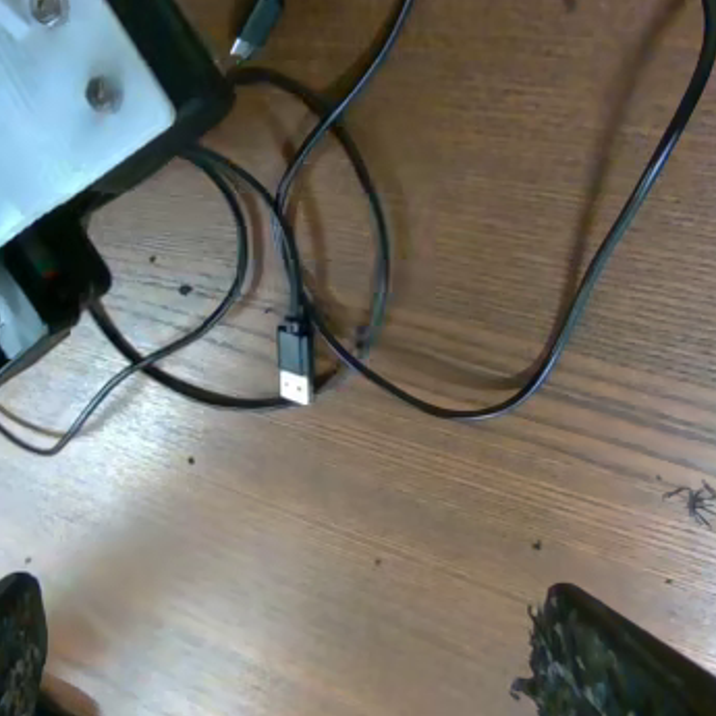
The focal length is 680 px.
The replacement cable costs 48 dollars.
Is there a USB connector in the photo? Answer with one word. Yes
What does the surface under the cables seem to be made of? Wood or wood-look laminate
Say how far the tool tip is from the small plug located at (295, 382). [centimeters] Roughly 16.9cm.
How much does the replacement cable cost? 48 dollars
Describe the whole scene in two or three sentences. Black cables lie looped across a brown wood-grain surface, with a USB plug near the middle. A black object with a pale, shiny panel sits in the upper left, and dark, worn gripper tips show at the bottom corners. Small dark bits of debris are scattered around.
